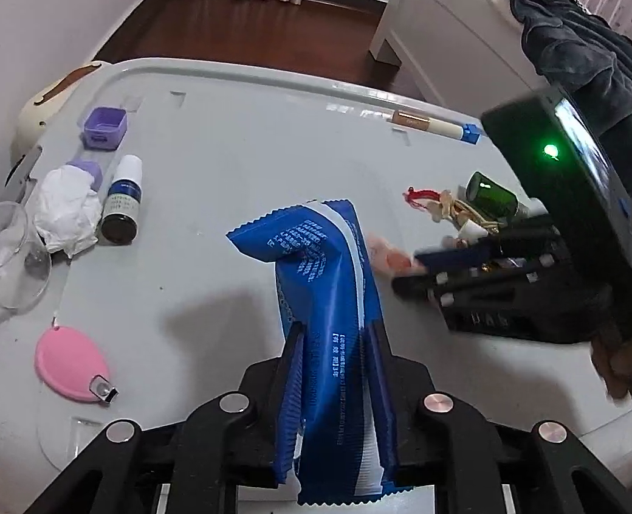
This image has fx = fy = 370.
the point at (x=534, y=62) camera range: 21.2 inches
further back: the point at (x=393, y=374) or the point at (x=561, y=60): the point at (x=561, y=60)
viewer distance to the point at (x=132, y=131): 10.9 inches
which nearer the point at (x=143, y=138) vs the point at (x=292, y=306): the point at (x=292, y=306)
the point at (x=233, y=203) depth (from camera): 10.3 inches
